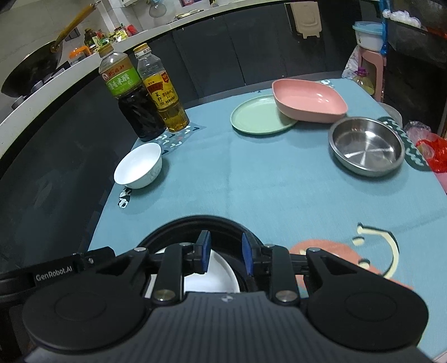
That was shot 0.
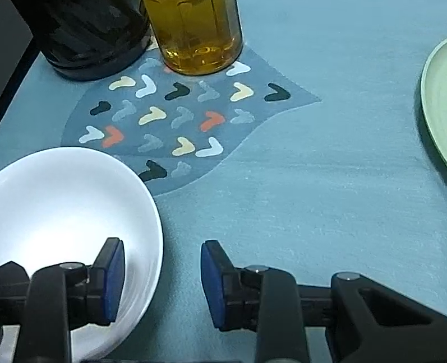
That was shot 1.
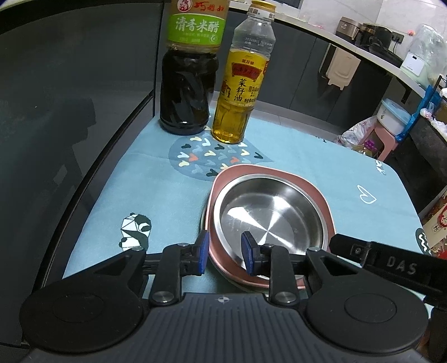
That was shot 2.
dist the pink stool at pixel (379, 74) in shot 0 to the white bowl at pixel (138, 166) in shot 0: 112 centimetres
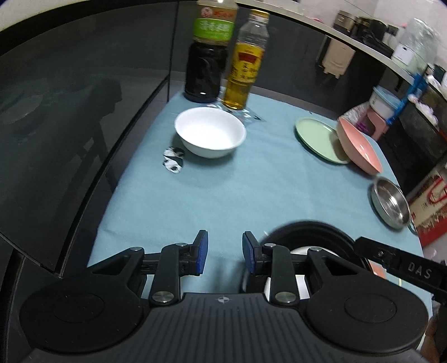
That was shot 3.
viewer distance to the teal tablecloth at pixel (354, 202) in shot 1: 19 centimetres
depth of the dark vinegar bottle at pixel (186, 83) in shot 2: 24 centimetres
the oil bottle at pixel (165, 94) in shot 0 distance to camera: 38 centimetres
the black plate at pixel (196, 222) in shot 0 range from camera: 21 centimetres
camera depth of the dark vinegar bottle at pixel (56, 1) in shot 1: 20 centimetres
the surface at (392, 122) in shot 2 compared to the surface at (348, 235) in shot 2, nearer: the surface at (348, 235) in shot 2
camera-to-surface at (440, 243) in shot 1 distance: 17 centimetres
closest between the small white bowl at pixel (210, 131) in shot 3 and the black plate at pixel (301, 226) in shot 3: the black plate
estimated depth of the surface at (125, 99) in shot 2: 41 centimetres
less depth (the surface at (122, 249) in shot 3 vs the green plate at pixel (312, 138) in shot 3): the surface at (122, 249) in shot 3
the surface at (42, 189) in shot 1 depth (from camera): 18 centimetres
